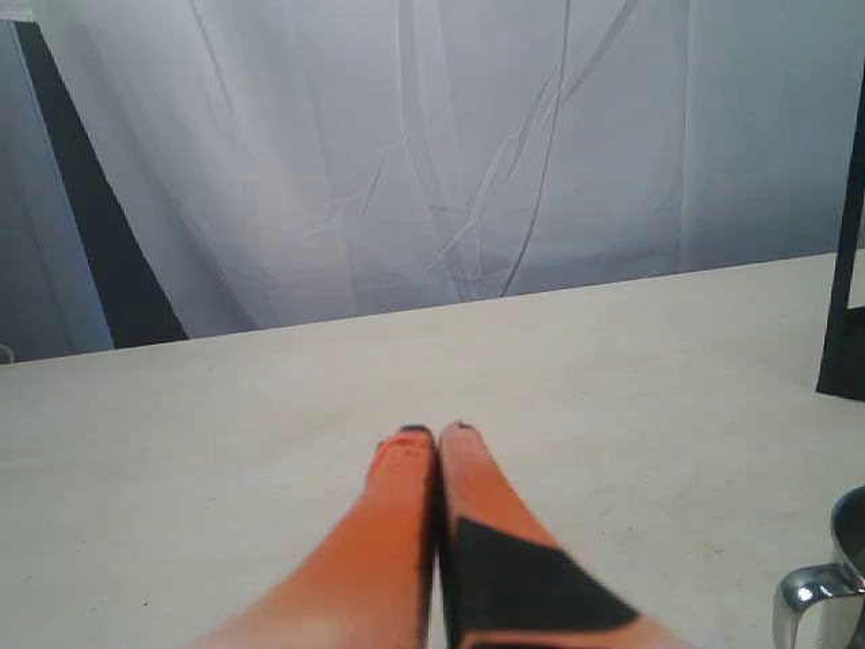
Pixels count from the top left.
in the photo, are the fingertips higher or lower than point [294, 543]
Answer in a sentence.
The fingertips are higher in the photo.
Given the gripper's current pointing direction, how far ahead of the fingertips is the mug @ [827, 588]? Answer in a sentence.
Measured along the approach axis, the fingertips are short of the mug @ [827, 588] by 0.095 m.
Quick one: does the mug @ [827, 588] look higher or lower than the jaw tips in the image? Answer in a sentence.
In the image, the mug @ [827, 588] appears lower than the jaw tips.
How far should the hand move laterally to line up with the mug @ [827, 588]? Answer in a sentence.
Taken left-right from the claw, the mug @ [827, 588] is located 0.147 m right.
